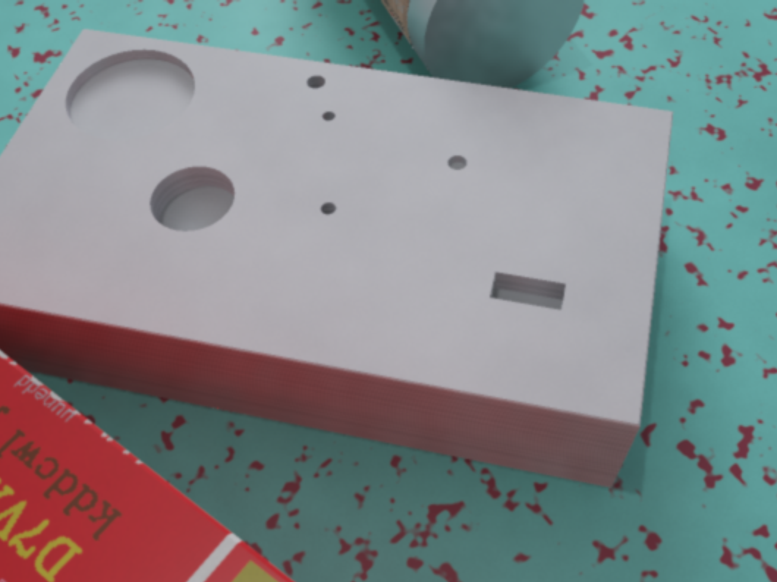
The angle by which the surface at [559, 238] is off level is 0 degrees.
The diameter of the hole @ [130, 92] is 44 millimetres.
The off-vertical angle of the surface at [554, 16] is 0 degrees.
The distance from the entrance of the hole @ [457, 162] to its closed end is 3 millimetres.
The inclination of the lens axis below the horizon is 55 degrees.
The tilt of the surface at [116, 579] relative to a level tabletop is 0 degrees.
